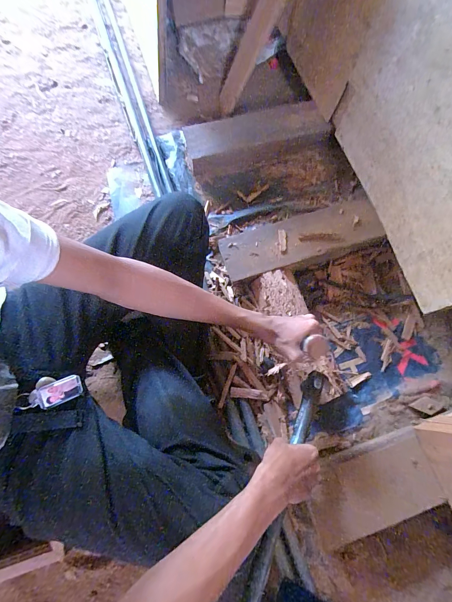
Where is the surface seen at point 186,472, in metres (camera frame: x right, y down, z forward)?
(-0.057, 0.246, 0.399)

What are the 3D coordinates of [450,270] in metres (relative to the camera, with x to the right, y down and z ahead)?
(0.432, -0.058, 0.537)

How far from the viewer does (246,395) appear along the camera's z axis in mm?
595

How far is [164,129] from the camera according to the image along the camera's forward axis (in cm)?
86.7

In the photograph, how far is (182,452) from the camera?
0.428m

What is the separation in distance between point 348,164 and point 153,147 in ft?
1.857

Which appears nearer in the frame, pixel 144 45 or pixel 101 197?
pixel 101 197

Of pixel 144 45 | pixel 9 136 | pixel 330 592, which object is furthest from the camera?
pixel 144 45

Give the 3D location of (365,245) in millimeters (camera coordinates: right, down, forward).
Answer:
(339, -135, 677)

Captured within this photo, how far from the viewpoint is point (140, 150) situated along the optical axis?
0.855 meters

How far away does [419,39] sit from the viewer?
49.2 centimetres

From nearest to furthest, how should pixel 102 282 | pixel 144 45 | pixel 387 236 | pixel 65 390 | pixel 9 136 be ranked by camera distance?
pixel 102 282 < pixel 65 390 < pixel 387 236 < pixel 9 136 < pixel 144 45

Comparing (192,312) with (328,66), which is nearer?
(192,312)

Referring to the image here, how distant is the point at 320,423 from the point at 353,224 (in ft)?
1.497

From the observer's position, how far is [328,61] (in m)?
0.810

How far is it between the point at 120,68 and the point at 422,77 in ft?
3.112

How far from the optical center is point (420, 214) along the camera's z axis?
0.566 meters

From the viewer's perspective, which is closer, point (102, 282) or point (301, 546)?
point (102, 282)

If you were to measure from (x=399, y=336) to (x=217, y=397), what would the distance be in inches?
17.80

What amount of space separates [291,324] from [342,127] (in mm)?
553

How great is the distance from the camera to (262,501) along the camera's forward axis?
346 mm

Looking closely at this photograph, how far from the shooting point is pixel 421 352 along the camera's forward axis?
650 mm

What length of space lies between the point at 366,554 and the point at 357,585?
0.050 meters
